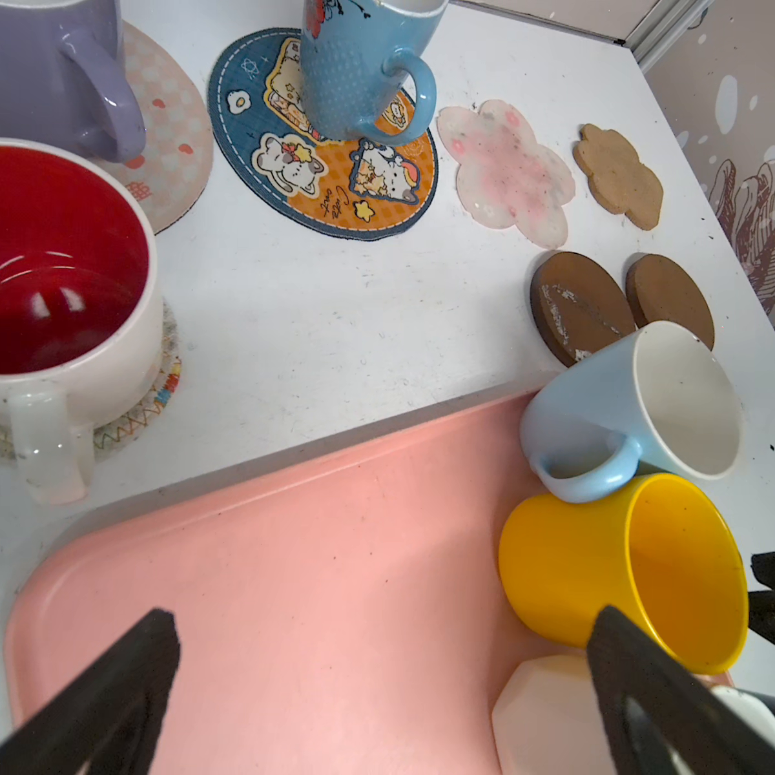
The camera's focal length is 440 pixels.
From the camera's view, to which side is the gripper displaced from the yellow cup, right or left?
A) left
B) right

A)

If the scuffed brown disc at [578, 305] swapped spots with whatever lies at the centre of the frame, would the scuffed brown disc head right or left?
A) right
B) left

B)

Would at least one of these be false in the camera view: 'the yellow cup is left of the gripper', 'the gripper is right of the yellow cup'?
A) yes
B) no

A)

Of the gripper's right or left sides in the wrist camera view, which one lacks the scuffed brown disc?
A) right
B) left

B)

